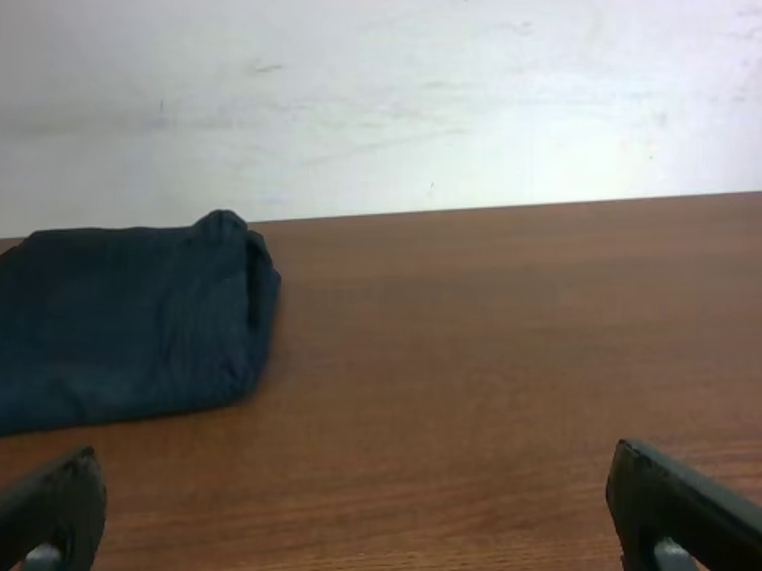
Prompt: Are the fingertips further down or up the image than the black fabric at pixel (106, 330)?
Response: down

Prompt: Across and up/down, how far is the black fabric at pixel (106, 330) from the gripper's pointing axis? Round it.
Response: 0.18 metres left and 0.12 metres down

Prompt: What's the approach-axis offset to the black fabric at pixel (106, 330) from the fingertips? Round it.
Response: about 0.25 metres

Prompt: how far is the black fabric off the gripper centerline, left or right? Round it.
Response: 0.18 metres left

